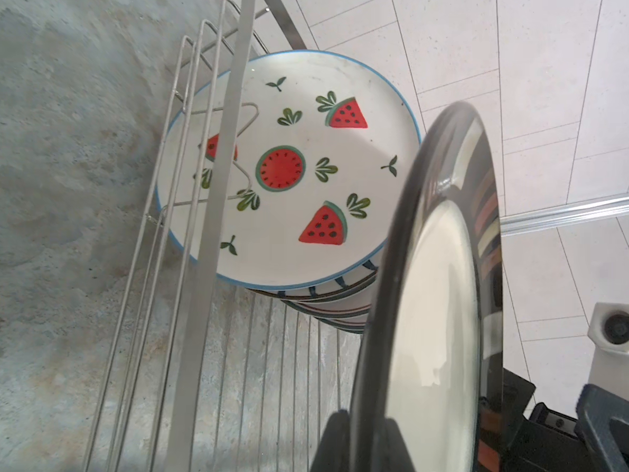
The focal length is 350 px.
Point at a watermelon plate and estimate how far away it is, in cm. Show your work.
Position in the image: (292, 165)
Edges: (257, 180), (304, 157)
Span in pixels = sqrt((304 - 257)**2 + (180 - 157)**2) = 52 px
Actual span ~ 4.0 cm
Distance = focal length * actual span / span in pixels = 350 * 4.0 / 52 = 26.9 cm
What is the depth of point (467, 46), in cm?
53.1
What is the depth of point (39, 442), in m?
0.188
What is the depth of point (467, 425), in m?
0.212
